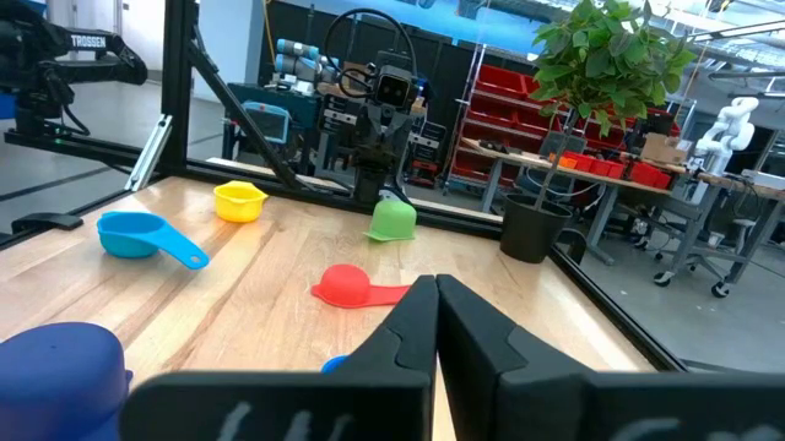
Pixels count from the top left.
If a tool sweeps the small green cup @ column 394, row 221 leftward in the camera image, does the small green cup @ column 394, row 221 get closer to the yellow cup @ column 241, row 197?
a. yes
b. no
a. yes

If someone behind the camera can't find the yellow cup @ column 241, row 197, should I say check to the left or right of the small green cup @ column 394, row 221?
a. left
b. right
a. left

To centre the medium blue cup @ column 135, row 233 in a zoomed-in view, which direction should the view window pan, left or right?
a. right
b. left
b. left

If the camera's near clipping plane were pushed steadily outward, which of the medium blue cup @ column 135, row 233 or the small green cup @ column 394, row 221 would get clipped first?
a. the small green cup
b. the medium blue cup
b. the medium blue cup

